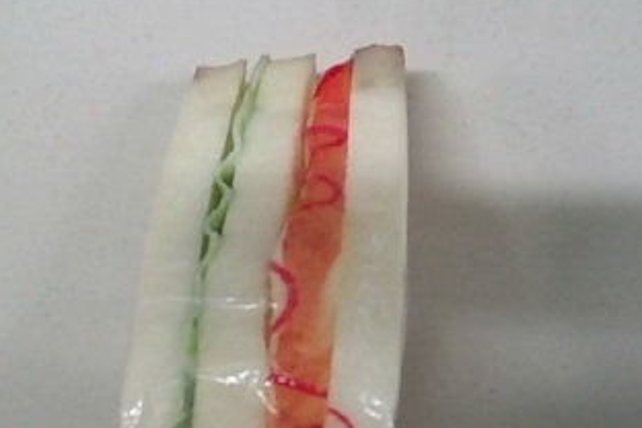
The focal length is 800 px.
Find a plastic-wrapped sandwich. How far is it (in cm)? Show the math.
Location: (270, 315)
Edges: (125, 395), (391, 418)
Size in pixels = √((391 − 125)² + (418 − 395)²) = 267 px
True size ≈ 4.7 cm
Depth = focal length × true size / size in pixels = 800 × 4.7 / 267 = 14.1 cm
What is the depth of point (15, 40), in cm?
20.3
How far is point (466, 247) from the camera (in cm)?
20.5
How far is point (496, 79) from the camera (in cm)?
19.3
